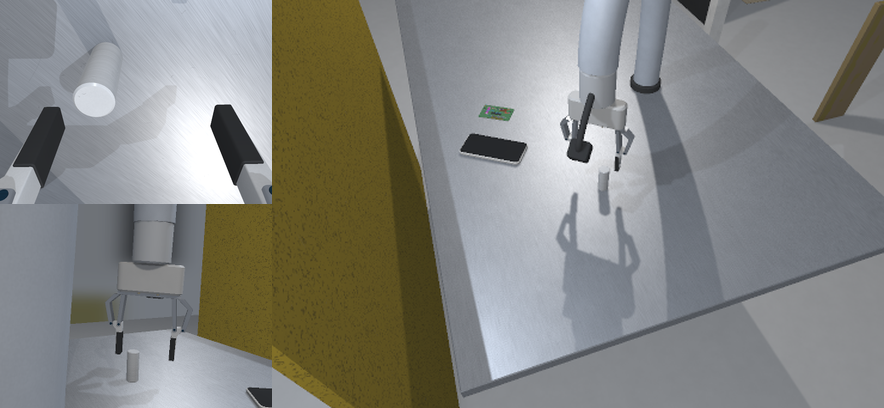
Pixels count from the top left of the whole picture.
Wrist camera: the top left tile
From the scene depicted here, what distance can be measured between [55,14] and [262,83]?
0.169 m

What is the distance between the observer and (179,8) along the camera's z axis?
0.155 m

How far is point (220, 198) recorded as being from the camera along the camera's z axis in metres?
0.286

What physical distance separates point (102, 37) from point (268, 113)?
0.521ft

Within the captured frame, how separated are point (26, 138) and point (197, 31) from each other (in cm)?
19.0

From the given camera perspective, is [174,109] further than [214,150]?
No

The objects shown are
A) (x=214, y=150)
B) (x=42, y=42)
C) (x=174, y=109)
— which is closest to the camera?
(x=42, y=42)

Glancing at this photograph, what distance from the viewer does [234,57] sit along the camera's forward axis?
6.87 inches

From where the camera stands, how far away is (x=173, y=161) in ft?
0.813

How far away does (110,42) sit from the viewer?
0.559 ft

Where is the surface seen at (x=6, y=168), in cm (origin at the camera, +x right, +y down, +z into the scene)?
(-14.7, 7.6, 26.2)

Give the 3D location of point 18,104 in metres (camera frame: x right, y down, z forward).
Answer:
(-0.106, 0.003, 0.207)

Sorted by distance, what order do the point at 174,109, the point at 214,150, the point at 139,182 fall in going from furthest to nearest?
the point at 139,182 > the point at 214,150 > the point at 174,109

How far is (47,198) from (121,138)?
0.151 meters

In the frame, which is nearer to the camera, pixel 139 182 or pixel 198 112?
pixel 198 112

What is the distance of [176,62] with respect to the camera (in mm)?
179

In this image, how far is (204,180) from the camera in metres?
0.266

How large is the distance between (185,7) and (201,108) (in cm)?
8.9

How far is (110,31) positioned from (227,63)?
0.302 ft

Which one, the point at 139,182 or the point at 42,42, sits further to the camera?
the point at 139,182

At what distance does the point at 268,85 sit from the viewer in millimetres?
188

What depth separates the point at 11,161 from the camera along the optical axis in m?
0.254

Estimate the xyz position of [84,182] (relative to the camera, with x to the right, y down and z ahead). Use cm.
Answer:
(-6.1, 9.7, 27.4)
